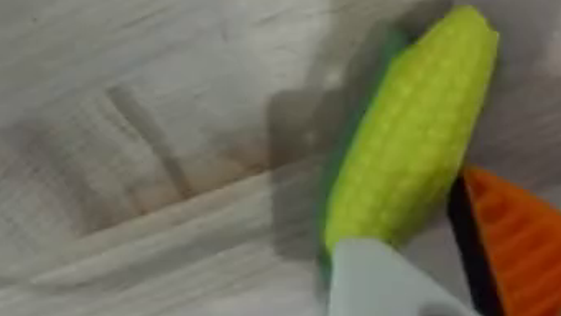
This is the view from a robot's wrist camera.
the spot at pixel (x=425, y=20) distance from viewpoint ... 0.18 meters
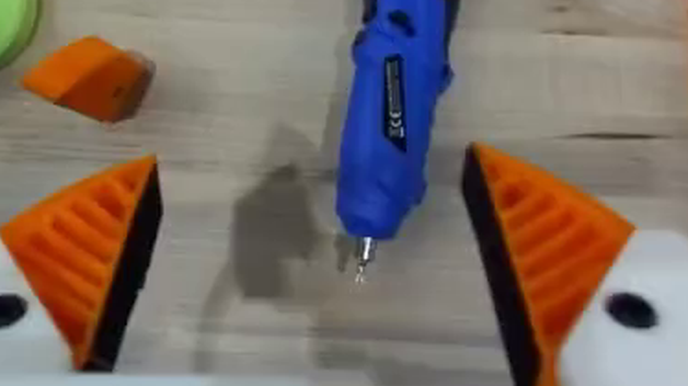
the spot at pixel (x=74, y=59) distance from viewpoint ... 0.32 meters
